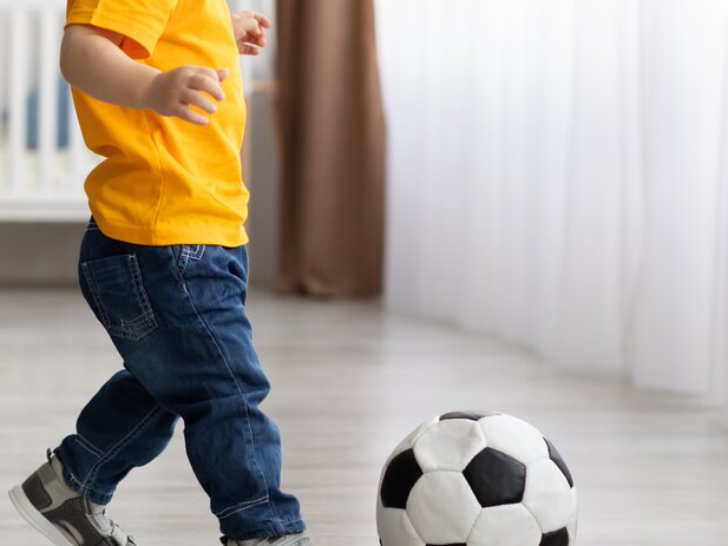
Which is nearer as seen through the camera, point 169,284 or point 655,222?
point 169,284

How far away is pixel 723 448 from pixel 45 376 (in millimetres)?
1137

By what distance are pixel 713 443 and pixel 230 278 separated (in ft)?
3.57

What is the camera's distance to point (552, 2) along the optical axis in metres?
3.13

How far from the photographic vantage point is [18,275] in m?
4.48

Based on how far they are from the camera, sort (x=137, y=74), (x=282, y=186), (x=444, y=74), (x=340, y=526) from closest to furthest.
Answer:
(x=137, y=74) → (x=340, y=526) → (x=444, y=74) → (x=282, y=186)

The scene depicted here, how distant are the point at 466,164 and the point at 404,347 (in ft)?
1.63

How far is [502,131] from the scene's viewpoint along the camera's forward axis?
10.9 ft

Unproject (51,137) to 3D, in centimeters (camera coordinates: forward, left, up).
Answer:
(393, 78, 34)

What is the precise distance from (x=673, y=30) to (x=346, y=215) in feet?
5.34

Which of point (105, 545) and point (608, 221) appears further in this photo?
point (608, 221)

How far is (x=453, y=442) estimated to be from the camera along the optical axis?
1.39 m

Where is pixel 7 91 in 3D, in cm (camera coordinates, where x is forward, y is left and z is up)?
(432, 98, 50)

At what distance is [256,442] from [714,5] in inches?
58.2

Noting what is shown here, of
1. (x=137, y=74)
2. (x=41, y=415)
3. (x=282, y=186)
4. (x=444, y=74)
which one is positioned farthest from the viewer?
(x=282, y=186)

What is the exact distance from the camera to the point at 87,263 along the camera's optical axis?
1.40 m

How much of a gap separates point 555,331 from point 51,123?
1.51 metres

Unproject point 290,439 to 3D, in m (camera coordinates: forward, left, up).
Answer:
(2.21, 0.10, -0.23)

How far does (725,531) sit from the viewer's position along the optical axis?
5.83 ft

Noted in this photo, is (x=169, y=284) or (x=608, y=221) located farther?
(x=608, y=221)

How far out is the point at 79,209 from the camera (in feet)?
13.0

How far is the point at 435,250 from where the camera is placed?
3.71 metres

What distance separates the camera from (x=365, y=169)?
13.5 feet
